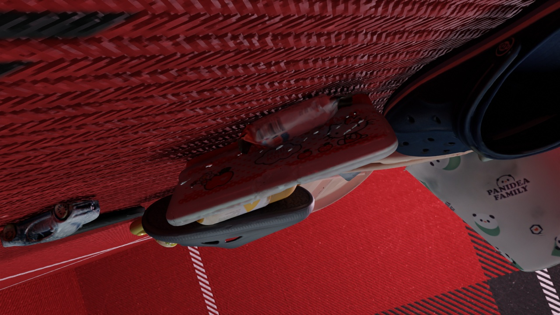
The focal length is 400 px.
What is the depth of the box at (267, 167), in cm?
38.2
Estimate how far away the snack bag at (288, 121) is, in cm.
33.4
